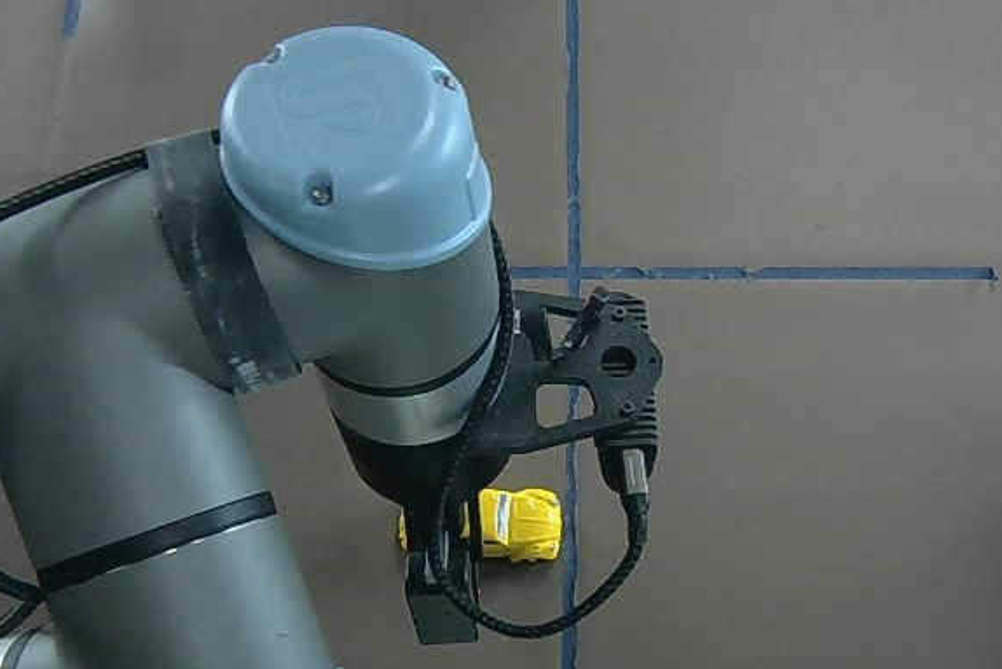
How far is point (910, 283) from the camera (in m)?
0.897
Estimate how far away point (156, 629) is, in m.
0.357
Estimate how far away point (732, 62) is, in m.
0.971
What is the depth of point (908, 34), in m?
0.976
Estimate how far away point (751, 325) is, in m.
0.889
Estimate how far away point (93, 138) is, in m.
0.934
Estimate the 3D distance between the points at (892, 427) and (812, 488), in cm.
7.4
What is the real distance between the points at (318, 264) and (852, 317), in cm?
58.5
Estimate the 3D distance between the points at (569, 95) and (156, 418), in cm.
64.8
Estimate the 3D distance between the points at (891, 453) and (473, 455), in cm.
45.2
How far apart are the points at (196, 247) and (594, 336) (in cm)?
18.1
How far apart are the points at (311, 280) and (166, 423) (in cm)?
6.1
